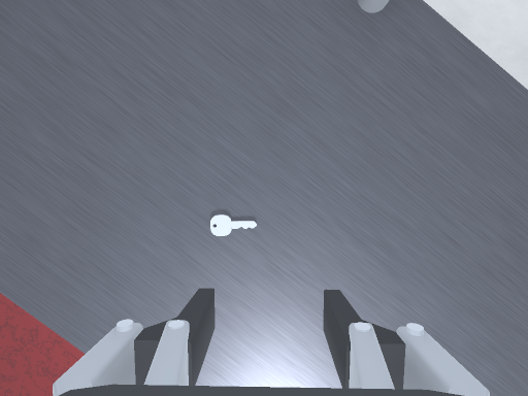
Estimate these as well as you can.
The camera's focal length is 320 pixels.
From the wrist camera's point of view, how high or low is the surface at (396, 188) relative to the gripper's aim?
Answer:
Up: 32 mm.
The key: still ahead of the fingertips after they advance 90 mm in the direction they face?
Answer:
Yes.
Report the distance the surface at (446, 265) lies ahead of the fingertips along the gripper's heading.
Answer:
About 215 mm.
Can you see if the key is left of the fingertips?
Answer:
Yes.
